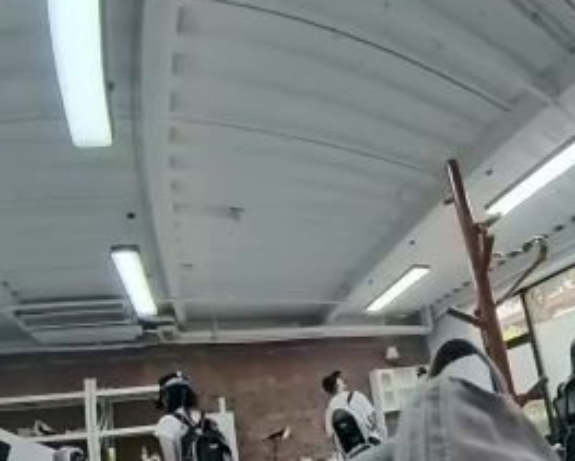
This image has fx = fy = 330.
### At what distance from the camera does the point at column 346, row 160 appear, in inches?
102

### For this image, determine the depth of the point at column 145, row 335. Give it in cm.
468

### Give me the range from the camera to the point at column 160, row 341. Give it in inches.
184

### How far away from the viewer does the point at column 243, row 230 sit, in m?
3.33

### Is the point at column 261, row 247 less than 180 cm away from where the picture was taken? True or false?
False.

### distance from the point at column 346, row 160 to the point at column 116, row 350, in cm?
409

